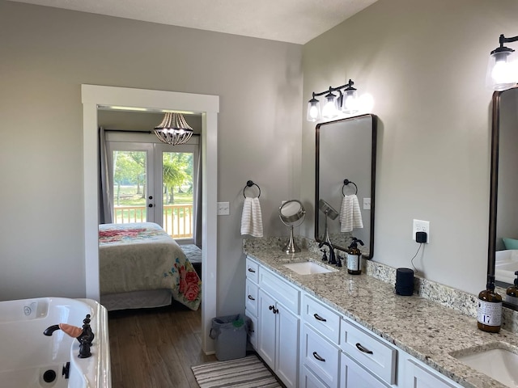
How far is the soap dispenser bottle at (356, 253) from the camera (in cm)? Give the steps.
Endpoints: (356, 237), (352, 274)
Real size ≈ 24.1 cm
Apparent size = √((356 - 352)² + (274 - 237)²) = 37 px
Focal length ≈ 390 px
Depth = focal length × real size / apparent size = 390 × 24.1 / 37 = 254.0 cm
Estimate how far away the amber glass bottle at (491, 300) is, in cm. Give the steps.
Endpoints: (491, 275), (488, 332)
Real size ≈ 23.8 cm
Apparent size = √((491 - 488)² + (332 - 275)²) = 57 px
Depth = focal length × real size / apparent size = 390 × 23.8 / 57 = 162.8 cm
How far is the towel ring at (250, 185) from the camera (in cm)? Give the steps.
Endpoints: (247, 180), (259, 197)
Real size ≈ 17.5 cm
Apparent size = √((259 - 247)² + (197 - 180)²) = 21 px
Depth = focal length × real size / apparent size = 390 × 17.5 / 21 = 325.0 cm
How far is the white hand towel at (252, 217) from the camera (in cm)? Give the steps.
Endpoints: (251, 197), (251, 236)
Real size ≈ 31.9 cm
Apparent size = 236 - 197 = 39 px
Depth = focal length × real size / apparent size = 390 × 31.9 / 39 = 319.0 cm
